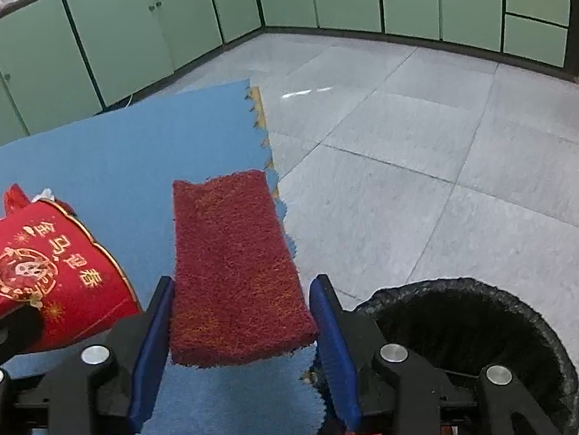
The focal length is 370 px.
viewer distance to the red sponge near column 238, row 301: 11.1 centimeters.
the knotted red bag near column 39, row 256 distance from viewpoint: 15.3 centimeters.
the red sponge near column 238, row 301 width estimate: 3.9 centimeters.
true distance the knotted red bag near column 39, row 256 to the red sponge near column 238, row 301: 10.5 centimeters.
